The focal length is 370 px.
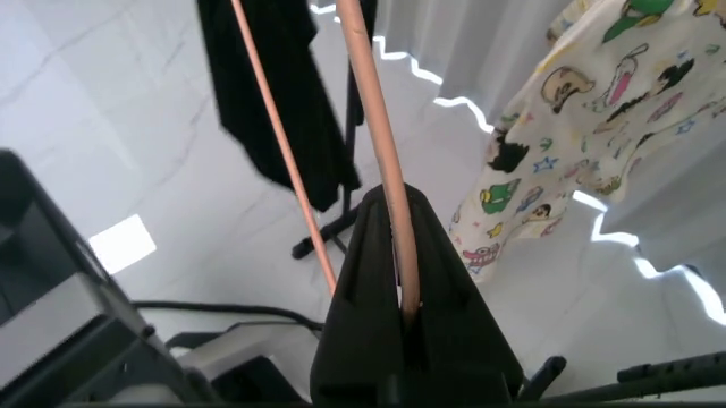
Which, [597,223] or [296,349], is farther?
[597,223]

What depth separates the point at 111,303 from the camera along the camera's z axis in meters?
0.349

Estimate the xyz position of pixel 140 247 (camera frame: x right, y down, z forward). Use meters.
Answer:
(-0.661, 0.134, 1.095)

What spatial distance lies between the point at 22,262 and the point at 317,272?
31.30 inches

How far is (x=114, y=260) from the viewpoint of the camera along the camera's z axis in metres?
1.074

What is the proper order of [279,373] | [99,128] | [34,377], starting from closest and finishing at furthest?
[34,377] → [279,373] → [99,128]

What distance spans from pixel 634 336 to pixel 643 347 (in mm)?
35

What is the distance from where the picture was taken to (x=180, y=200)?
3.881 feet

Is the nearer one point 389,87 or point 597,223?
point 597,223

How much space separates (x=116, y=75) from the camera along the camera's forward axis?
56.19 inches

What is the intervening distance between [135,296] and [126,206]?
301mm

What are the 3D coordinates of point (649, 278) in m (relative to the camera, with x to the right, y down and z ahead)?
(0.915, 0.238, 1.142)

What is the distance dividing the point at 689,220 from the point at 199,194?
4.748 feet

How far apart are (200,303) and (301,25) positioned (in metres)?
0.853

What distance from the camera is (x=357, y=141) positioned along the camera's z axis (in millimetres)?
1408

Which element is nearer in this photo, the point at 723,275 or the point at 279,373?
the point at 279,373

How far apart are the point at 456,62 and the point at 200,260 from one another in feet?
3.605

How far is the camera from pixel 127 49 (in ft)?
4.923

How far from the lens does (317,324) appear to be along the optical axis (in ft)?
3.345

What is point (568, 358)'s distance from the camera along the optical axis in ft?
3.401

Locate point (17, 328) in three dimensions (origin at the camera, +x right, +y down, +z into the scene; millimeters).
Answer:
(-302, 111, 319)

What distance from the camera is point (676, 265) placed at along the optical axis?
1.083 metres

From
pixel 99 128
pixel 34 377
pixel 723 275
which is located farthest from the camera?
pixel 99 128
